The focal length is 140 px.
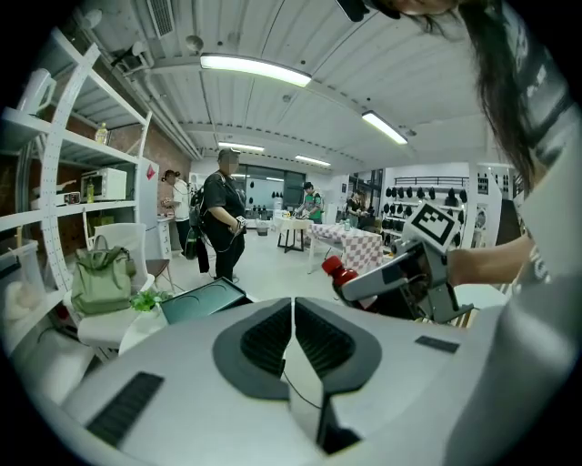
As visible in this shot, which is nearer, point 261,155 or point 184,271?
point 184,271

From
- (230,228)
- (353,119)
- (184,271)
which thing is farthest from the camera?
(353,119)

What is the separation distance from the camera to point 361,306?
0.148 meters

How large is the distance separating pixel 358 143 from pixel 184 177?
4.913 m

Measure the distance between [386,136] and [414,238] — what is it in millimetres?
3585

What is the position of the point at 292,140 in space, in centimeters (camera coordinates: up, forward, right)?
(234.8, 321.4, -0.3)

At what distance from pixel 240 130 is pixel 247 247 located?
2753mm

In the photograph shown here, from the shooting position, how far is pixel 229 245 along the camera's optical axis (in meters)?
1.252

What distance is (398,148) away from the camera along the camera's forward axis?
2652mm

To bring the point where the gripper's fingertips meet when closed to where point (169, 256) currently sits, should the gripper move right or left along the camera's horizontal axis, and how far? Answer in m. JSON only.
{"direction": "left", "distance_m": 2.038}

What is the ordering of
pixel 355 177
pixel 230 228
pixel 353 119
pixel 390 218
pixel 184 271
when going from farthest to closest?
pixel 355 177 > pixel 390 218 > pixel 353 119 > pixel 184 271 > pixel 230 228

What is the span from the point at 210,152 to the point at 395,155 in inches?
222.49

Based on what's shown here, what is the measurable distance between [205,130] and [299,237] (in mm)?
3463

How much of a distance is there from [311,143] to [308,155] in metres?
0.570

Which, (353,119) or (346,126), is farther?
(346,126)

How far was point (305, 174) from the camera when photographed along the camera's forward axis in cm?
499.8

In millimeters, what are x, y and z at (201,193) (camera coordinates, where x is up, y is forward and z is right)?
(350, 1139, -863)

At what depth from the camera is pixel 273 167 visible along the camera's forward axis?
14.867ft

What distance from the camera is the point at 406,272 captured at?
0.137m

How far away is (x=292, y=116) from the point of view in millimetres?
2289

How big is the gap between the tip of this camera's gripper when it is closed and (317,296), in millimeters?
1667

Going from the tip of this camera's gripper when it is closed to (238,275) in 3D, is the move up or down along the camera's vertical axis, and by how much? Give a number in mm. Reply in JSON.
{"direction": "down", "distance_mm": 594}

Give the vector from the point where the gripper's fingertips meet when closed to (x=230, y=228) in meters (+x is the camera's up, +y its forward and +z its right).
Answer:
(0.066, 1.074, -0.572)

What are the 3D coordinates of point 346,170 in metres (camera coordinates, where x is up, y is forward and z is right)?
(2.201, 4.636, 1.973)

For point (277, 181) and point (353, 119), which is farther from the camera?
point (277, 181)

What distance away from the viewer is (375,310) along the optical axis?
0.153m

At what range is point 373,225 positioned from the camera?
3.674 metres
